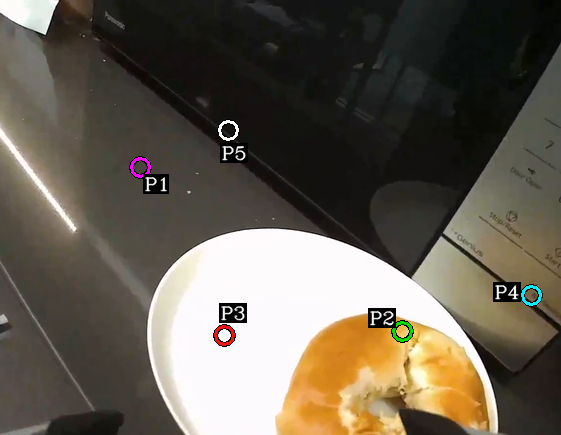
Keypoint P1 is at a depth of 346 mm.
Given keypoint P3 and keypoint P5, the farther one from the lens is keypoint P5.
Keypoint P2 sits 221 mm from the camera.
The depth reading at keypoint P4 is 250 mm.
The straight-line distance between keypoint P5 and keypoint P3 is 205 mm.
